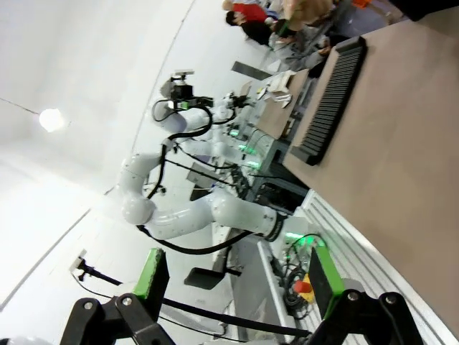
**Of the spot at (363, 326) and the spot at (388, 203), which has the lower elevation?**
spot at (388, 203)

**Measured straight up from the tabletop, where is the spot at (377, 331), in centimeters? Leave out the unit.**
30.0

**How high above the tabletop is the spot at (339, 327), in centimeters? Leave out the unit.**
32.2

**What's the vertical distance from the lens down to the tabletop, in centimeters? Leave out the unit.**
39.5

